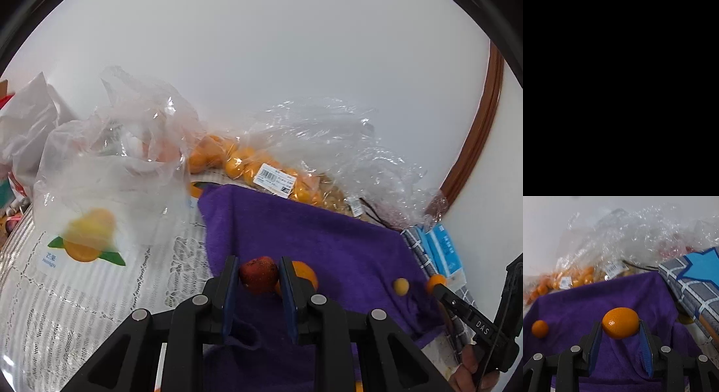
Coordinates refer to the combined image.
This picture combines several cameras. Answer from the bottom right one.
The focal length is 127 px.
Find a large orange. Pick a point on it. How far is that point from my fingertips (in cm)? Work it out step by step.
Where the fingertips would meet: pixel (621, 327), depth ≈ 12.9 cm
Large orange: pixel (621, 322), depth ≈ 10.9 cm
Ahead = object depth - fingertip depth = 10.9 - 12.9 = -2.0 cm
Right of the fingertips ≈ -0.1 cm
Down from the fingertips ≈ -1.0 cm
Straight-line distance = √(ahead² + right² + down²) = √((-2.0)² + (-0.1)² + (-1.0)²) = 2.2 cm
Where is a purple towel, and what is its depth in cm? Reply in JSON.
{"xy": [581, 309], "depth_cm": 26.9}
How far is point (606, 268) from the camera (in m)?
0.312
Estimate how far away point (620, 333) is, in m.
0.108
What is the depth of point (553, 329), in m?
0.238
